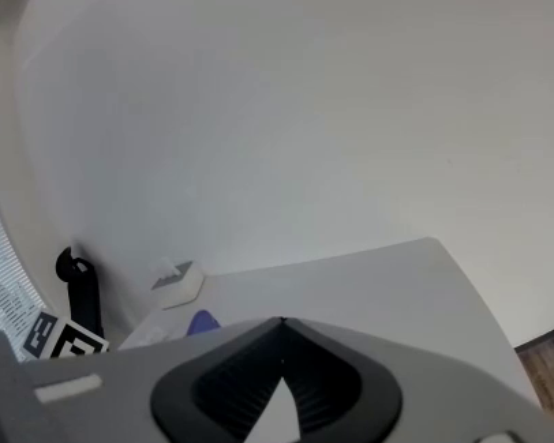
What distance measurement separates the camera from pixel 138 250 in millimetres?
683

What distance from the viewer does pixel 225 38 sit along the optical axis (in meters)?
0.346

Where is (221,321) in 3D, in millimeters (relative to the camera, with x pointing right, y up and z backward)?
(-123, -221, -426)

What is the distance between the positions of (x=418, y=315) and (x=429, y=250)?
0.581ft

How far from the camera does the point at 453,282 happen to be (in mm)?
275

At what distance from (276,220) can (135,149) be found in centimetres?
45.6

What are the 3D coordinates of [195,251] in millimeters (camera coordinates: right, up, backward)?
(-249, -92, -607)

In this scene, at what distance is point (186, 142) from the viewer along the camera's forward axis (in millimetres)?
469

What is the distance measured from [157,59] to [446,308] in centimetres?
78.6

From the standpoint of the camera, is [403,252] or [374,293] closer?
[374,293]

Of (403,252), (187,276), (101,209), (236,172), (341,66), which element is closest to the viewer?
(341,66)

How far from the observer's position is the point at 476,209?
35.6 cm

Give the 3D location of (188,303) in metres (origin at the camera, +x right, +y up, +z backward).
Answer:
(-0.249, -0.231, -0.537)

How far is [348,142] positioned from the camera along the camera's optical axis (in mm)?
383

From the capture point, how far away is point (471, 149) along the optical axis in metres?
0.314

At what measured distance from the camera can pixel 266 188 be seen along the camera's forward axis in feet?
1.538

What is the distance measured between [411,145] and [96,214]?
1.058 meters

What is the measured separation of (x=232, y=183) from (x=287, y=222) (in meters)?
0.162

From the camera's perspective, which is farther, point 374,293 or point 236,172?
point 236,172

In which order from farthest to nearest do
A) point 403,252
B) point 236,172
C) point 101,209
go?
point 101,209
point 236,172
point 403,252

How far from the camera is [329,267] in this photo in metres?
0.464

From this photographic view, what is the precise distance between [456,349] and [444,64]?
48.3 cm

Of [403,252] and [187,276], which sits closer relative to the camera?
[403,252]
